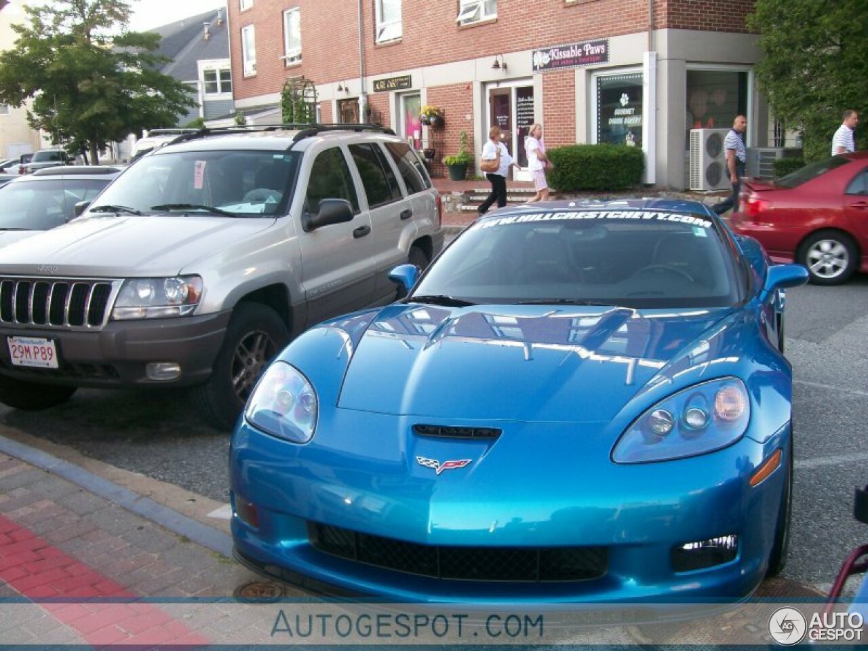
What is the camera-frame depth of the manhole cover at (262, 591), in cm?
354.7
